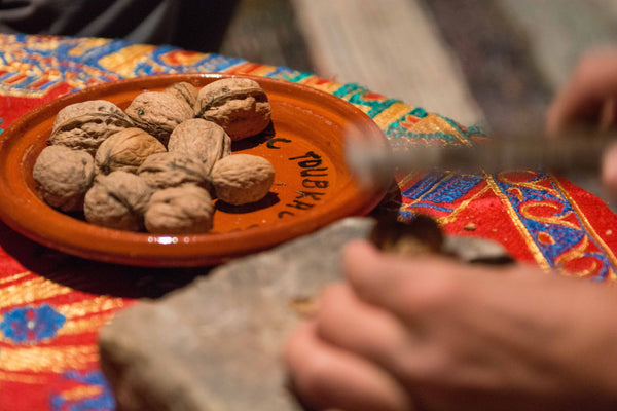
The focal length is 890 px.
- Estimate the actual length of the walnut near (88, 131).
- About 4 cm.
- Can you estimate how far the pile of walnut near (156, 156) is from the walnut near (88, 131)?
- About 4 cm.
